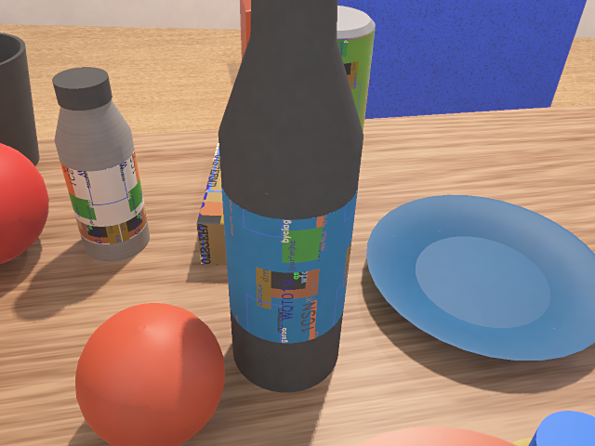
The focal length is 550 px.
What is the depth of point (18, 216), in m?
0.328
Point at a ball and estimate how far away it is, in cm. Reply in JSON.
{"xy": [150, 376], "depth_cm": 22.3}
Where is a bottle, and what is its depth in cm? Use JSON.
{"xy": [99, 165], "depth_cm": 32.0}
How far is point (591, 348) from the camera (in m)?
0.318
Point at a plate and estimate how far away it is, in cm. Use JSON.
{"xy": [486, 276], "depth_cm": 35.8}
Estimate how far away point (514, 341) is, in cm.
30.5
